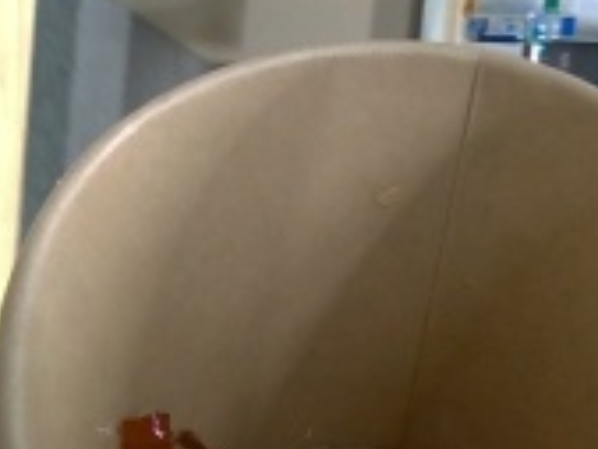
Between the point at column 44, row 270 and the point at column 12, row 213, what's closest to the camera? the point at column 44, row 270
Need depth of the point at column 249, row 295 from the camera. A rough figure will do. around 0.12 metres
Guess how far the point at column 61, row 33 is from the lens. A rough figure will do. around 1.47 metres
Could you estimate how far the point at column 284, row 387 is from the camera? A rough figure will do. around 0.14 metres
Identify whichever of the point at column 69, row 19 and the point at column 507, row 107 lies farther from the camera. the point at column 69, row 19
